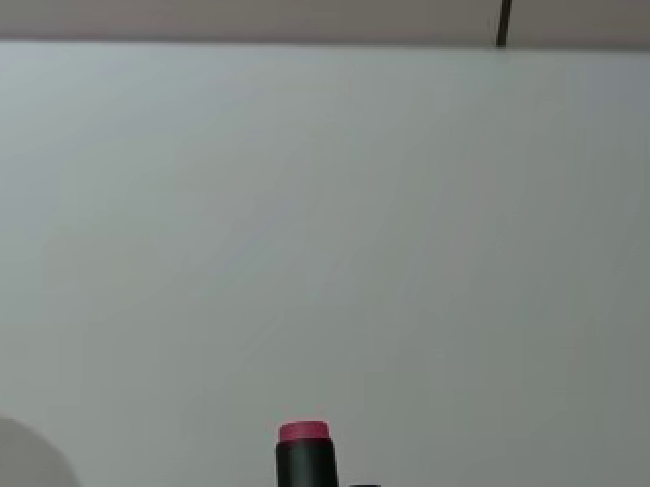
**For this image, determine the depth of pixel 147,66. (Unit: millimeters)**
384

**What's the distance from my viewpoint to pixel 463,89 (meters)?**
0.37

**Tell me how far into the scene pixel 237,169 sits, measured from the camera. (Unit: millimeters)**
328

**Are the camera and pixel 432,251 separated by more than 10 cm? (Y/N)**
Y

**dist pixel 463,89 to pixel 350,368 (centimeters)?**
16

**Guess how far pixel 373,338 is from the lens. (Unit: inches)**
11

